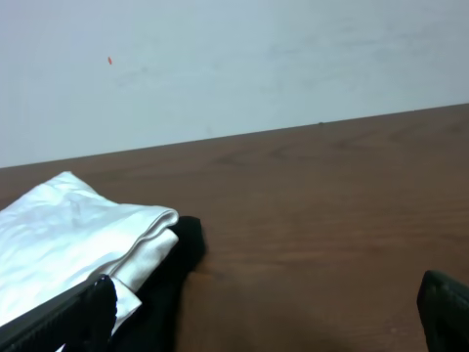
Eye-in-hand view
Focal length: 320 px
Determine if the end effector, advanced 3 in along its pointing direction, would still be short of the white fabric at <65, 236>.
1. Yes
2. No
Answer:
1
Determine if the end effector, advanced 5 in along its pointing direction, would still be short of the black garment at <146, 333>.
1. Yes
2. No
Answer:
2
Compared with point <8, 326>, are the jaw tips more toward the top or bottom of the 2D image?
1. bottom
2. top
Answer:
2
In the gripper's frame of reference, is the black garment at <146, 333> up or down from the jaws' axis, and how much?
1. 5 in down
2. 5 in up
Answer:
1
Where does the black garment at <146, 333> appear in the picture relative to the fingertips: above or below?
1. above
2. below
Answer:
2
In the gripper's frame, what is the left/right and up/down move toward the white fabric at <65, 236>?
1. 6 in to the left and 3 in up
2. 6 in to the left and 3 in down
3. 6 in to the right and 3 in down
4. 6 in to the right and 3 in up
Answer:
2
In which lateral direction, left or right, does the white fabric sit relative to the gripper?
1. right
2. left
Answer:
2
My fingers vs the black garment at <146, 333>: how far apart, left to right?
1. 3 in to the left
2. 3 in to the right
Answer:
1
